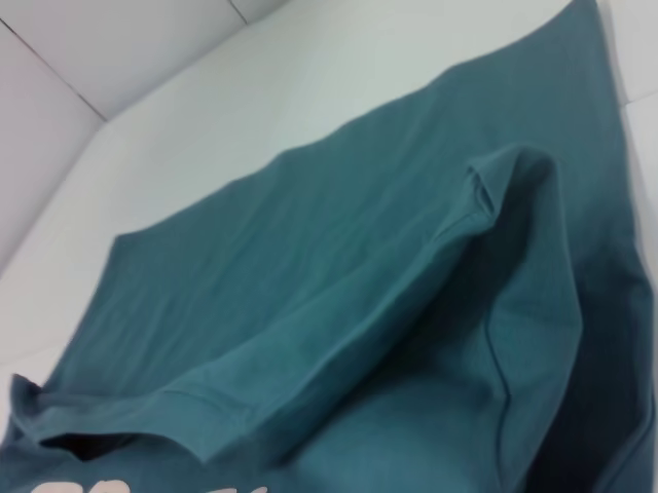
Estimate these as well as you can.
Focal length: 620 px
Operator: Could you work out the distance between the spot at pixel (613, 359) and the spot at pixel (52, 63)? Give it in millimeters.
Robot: 1154 mm
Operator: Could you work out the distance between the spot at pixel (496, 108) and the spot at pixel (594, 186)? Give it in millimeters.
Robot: 123 mm
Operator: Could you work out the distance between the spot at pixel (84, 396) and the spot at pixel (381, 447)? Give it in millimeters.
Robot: 315 mm
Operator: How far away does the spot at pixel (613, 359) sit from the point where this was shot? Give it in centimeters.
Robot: 24.8 cm
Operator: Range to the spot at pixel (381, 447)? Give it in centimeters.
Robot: 28.4 cm
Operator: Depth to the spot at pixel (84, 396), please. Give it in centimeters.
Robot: 50.5 cm
